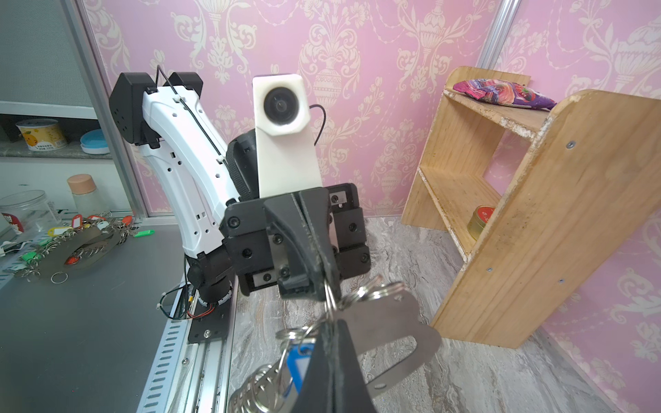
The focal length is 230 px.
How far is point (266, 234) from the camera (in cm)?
16.5
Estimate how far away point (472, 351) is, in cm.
50.1
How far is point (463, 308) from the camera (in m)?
0.465
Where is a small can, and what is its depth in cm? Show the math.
Position in the image: (483, 212)
Endpoints: (470, 234), (487, 205)
Span in pixels = sqrt((487 - 470)**2 + (234 - 205)**2) = 34 px
True span ~ 7.0 cm
Distance = focal length * true span / span in pixels = 230 * 7.0 / 34 = 47.4 cm
